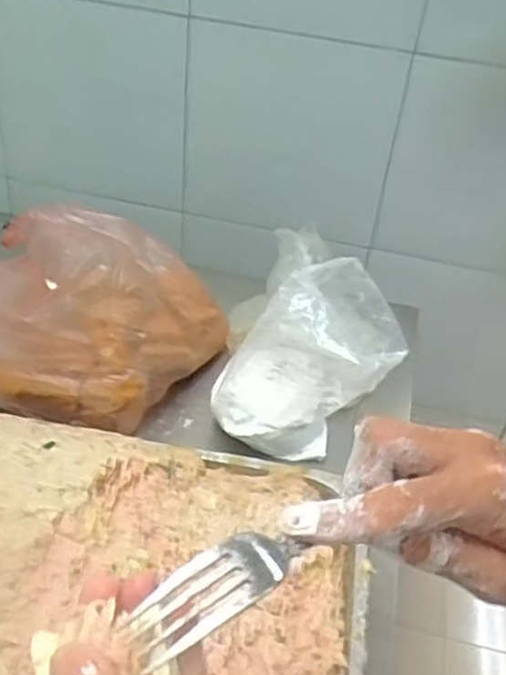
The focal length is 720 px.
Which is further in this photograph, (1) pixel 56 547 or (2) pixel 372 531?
(1) pixel 56 547

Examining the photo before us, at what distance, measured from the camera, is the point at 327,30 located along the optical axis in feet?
4.47

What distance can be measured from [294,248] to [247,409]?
9.74 inches

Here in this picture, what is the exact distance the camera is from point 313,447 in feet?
2.76

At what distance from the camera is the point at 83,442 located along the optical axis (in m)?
0.73

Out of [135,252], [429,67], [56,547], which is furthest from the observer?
[429,67]

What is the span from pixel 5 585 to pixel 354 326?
1.385ft

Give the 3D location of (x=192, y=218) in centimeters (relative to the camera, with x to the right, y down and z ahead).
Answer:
(-14.3, -28.3, 171.0)

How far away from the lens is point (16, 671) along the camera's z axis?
585 mm

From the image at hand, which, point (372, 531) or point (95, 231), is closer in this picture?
point (372, 531)

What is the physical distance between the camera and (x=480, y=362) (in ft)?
6.33

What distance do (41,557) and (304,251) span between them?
480 millimetres

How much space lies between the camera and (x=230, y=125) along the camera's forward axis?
1594 millimetres

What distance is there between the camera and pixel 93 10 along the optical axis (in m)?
1.46

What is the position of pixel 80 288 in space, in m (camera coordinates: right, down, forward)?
(-0.196, -0.055, 0.823)

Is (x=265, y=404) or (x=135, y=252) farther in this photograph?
(x=135, y=252)

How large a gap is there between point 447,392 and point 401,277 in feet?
1.41

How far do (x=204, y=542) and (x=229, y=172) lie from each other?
1205mm

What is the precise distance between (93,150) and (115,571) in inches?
49.86

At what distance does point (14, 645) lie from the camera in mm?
598

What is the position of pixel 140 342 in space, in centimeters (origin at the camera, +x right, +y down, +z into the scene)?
(-12.9, 0.5, 82.9)

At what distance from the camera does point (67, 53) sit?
1.54 m

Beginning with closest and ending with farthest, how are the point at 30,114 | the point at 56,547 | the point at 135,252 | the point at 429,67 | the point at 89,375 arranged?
the point at 56,547 < the point at 89,375 < the point at 135,252 < the point at 429,67 < the point at 30,114
